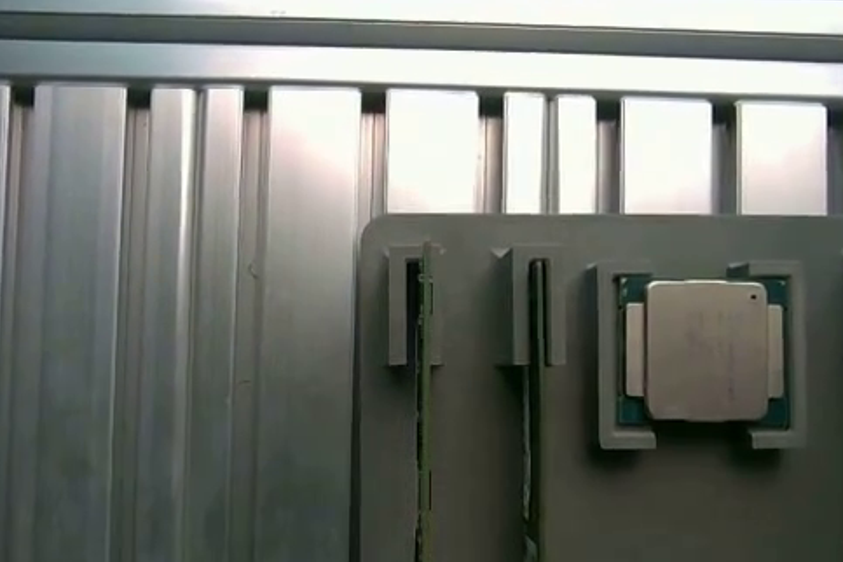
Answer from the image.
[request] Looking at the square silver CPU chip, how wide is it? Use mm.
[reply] Roughly 38 millimeters.
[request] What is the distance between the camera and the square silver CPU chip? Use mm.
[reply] Roughly 208 millimeters.
